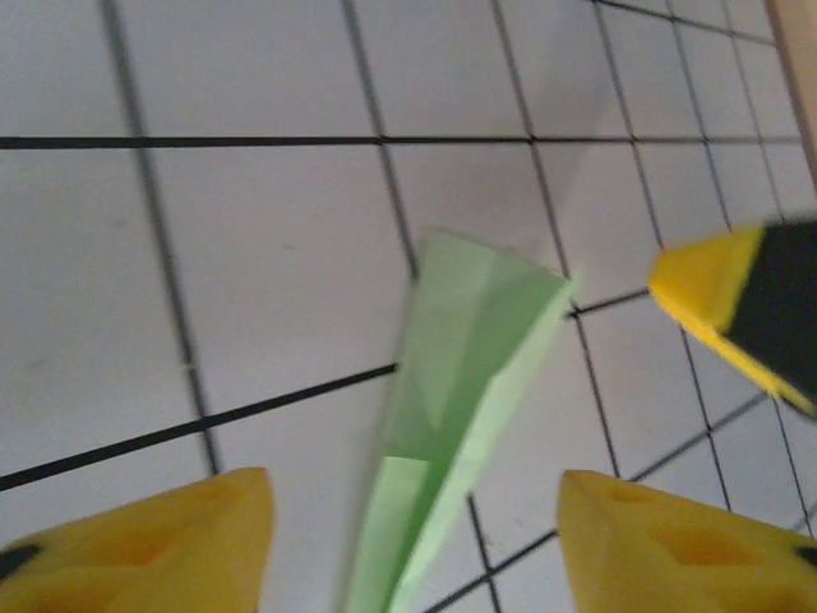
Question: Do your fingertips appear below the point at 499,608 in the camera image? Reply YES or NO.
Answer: NO.

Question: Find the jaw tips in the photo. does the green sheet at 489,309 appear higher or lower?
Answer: Higher.

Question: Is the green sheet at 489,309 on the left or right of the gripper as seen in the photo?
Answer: Right.

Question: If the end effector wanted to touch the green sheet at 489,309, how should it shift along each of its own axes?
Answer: 3.8 centimeters to the right, then 3.7 centimeters down, then 15.2 centimeters forward.

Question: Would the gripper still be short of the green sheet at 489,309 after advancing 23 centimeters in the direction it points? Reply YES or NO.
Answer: NO

